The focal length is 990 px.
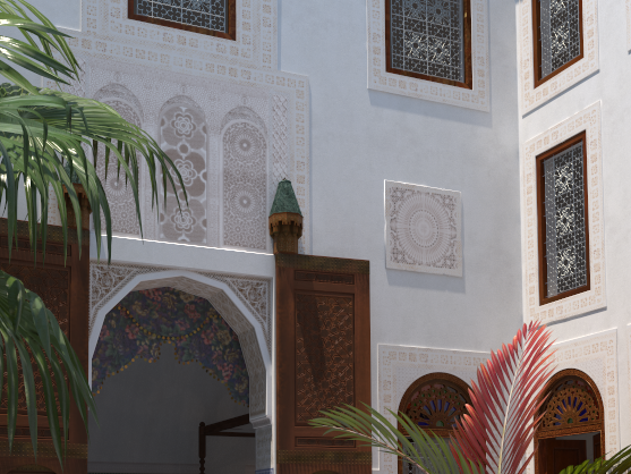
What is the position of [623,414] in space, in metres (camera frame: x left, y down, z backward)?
(-1.74, 0.99, -5.57)

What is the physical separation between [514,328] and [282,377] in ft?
5.69

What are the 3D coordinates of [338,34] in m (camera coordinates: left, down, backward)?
(-0.13, -1.19, -6.44)

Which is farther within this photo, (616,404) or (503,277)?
(503,277)

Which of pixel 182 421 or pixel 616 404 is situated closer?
pixel 616 404

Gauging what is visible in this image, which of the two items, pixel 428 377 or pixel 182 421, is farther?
pixel 182 421

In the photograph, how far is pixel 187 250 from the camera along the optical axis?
560cm

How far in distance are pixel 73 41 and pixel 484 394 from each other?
2.91 m

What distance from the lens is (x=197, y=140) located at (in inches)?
229

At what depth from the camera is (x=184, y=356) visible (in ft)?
18.8

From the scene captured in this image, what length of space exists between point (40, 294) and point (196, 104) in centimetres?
148

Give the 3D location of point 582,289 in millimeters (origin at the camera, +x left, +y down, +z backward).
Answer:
(-1594, 318, -6051)

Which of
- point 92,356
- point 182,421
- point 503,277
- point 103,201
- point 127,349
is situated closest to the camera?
point 103,201

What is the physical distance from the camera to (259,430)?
5720 millimetres

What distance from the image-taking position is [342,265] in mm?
5901

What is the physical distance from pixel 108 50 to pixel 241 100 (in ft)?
2.62

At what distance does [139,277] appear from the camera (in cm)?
546

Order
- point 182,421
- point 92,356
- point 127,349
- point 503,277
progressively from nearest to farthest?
point 92,356 < point 127,349 < point 503,277 < point 182,421

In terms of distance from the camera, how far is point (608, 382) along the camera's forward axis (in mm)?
5708

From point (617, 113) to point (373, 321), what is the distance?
1816mm

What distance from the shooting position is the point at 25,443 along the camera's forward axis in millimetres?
4837

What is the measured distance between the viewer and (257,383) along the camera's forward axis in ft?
18.8

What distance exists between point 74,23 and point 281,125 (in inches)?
50.2
